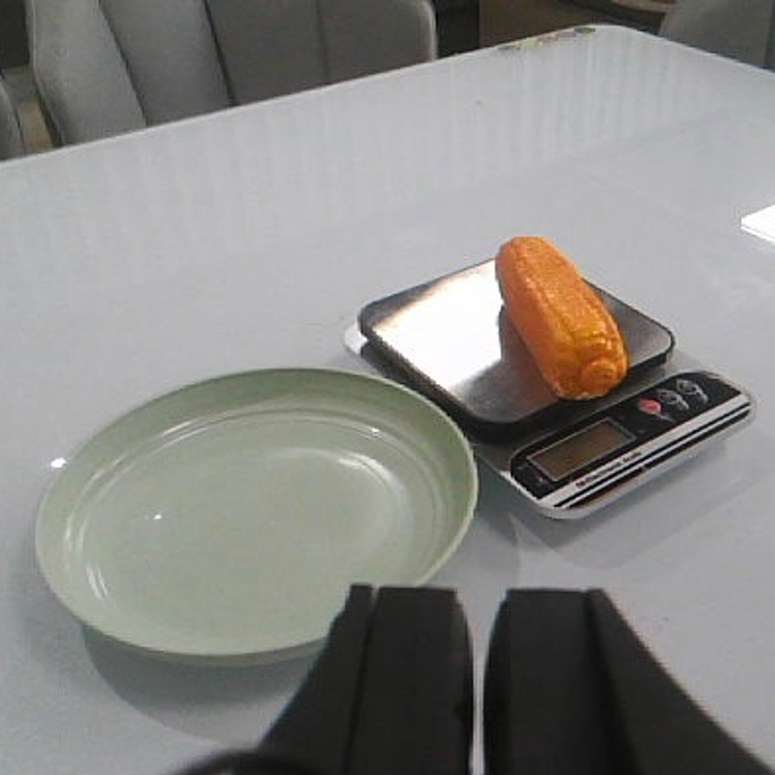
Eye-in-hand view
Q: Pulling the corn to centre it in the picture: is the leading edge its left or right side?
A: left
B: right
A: A
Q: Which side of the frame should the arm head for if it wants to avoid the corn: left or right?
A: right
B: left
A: B
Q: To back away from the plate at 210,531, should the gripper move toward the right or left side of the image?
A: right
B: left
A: A
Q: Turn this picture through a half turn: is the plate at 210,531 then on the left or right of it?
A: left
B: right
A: B
